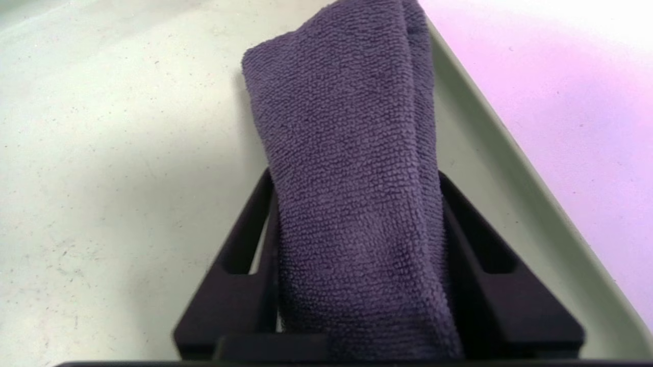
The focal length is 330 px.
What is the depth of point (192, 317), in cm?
7.7
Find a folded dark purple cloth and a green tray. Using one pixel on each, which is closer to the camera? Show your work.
Folded dark purple cloth: pixel (347, 127), depth ≈ 9.9 cm
Green tray: pixel (101, 153), depth ≈ 13.6 cm
Depths: 9.9 < 13.6
Closer: folded dark purple cloth
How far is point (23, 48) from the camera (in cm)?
14.8
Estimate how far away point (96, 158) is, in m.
0.14
